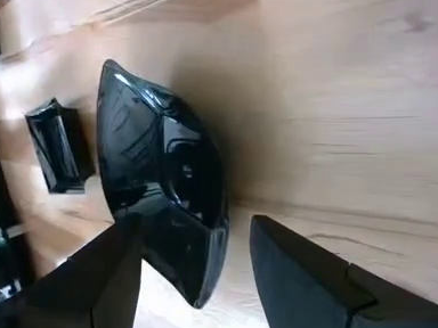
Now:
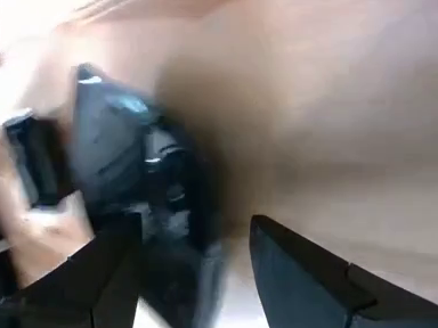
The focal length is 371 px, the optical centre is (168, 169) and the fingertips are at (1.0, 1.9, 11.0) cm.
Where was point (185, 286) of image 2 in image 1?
[196, 250]
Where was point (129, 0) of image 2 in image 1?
[148, 6]
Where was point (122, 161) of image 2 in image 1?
[141, 144]
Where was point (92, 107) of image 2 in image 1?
[115, 98]
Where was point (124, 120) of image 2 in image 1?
[145, 109]
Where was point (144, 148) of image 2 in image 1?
[162, 133]
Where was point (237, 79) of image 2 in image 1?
[244, 75]
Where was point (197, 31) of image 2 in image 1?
[208, 34]
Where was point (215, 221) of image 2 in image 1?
[222, 197]
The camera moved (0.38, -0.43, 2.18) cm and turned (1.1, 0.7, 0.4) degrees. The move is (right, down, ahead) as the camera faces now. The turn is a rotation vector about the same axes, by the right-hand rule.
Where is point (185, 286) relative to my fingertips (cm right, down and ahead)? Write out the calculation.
Same point in image 1: (196, 250)
Lens distortion: small
Without the rotation = (196, 250) rotated by (-1.1, -0.7, -0.4) degrees = (192, 257)
Shift in y = 257 - 286 = -29 px
Pixels from centre = 257 - 169 = 88 px
Depth = (focal length * move down - pixels from centre * move ahead) / shift = (371 * (-0.43) - 88 * 2.18) / (-29) = (-159.53 - 191.84) / (-29) = -351.37 / (-29) = 12.1 cm
Right of the camera = (x - centre x) * depth / focal length = (185 - 168) * 12.1 / 371 = 0.6 cm
Down from the camera = (y - centre y) * depth / focal length = (286 - 169) * 12.1 / 371 = 3.8 cm
From the fingertips = (right, down, depth) - fingertips = (0.6, 3.8, 12.1) - (1.0, 1.9, 11.0) = (-0.4, 1.9, 1.1) cm
Is that point where the fingertips would close? no
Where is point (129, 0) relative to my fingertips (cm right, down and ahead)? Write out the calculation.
Same point in image 1: (148, 6)
Lens distortion: small
Without the rotation = (148, 6) rotated by (-1.1, -0.7, -0.4) degrees = (143, 14)
Shift in x = 143 - 129 = 14 px
Pixels from centre = 143 - 168 = -25 px
Depth = (focal length * move right - pixels from centre * move ahead) / shift = (371 * 0.38 - (-25) * 2.18) / 14 = (140.98 - (-54.5)) / 14 = 195.48 / 14 = 14.0 cm
Right of the camera = (x - centre x) * depth / focal length = (129 - 168) * 14.0 / 371 = -1.5 cm
Down from the camera = (y - centre y) * depth / focal length = (0 - 169) * 14.0 / 371 = -6.4 cm
From the fingertips = (right, down, depth) - fingertips = (-1.5, -6.4, 14.0) - (1.0, 1.9, 11.0) = (-2.5, -8.3, 3.0) cm
Is that point where the fingertips would close? no
